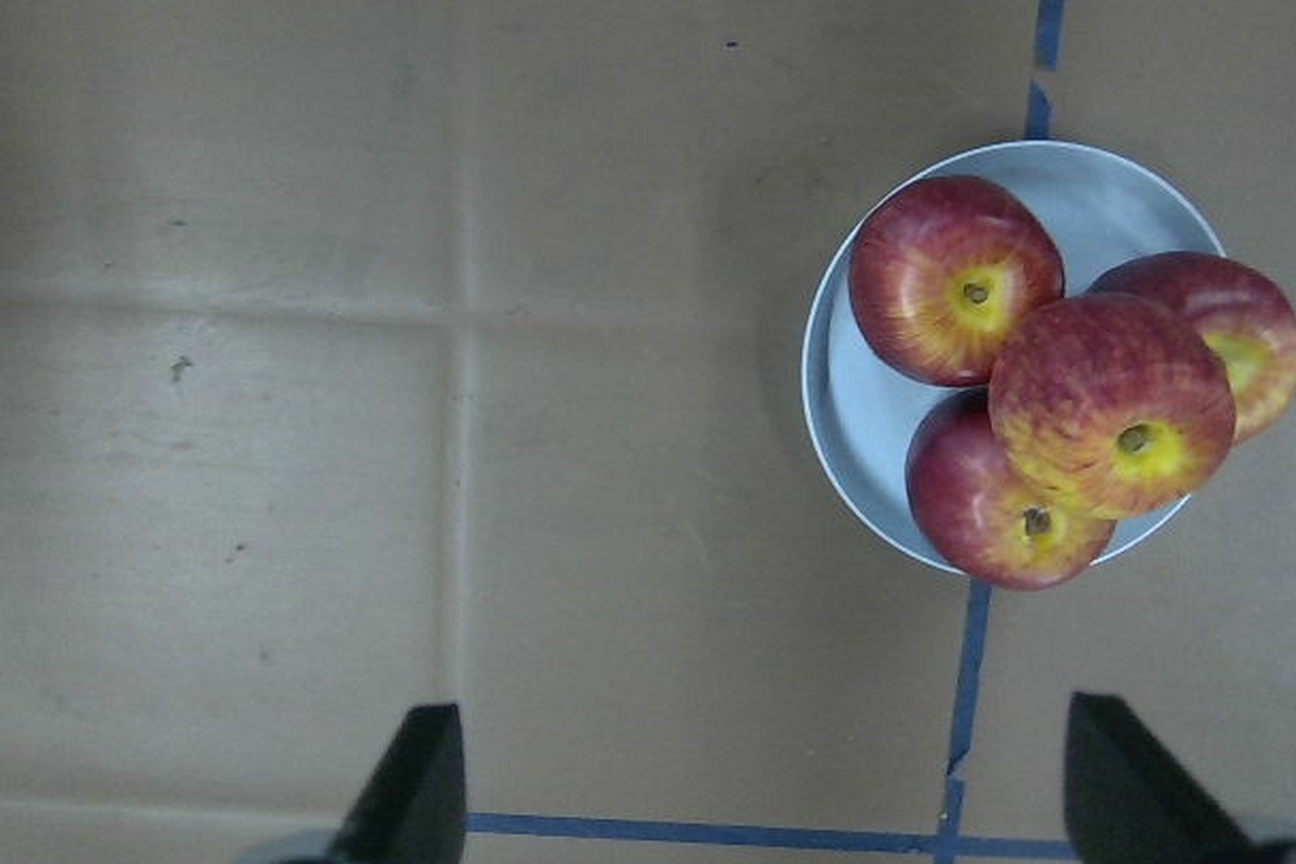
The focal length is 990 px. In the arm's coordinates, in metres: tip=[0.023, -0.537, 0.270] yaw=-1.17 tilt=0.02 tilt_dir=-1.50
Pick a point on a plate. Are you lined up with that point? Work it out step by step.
Plate: pixel (1109, 211)
Spot straight below the gripper: (703, 427)
Error right in the image ~ 0.167 m
Error up in the image ~ 0.088 m
Image right, in the arm's axes = (cos(yaw), sin(yaw)) = (cos(-1.17), sin(-1.17)) = (0.390, -0.921)
Image up, in the arm's axes = (-sin(yaw), cos(yaw)) = (0.921, 0.390)
Move = error right * image right + error up * image up = 0.167 * (0.390, -0.921) + 0.088 * (0.921, 0.390) = (0.146, -0.119) m
New position = tip + move = (0.023, -0.537) + (0.146, -0.119) = (0.169, -0.656) m
Distance to move = sqrt(0.146**2 + (-0.119)**2) = 0.188 m
Lined up (within 0.02 m)? 0.188 >= 0.02, so no
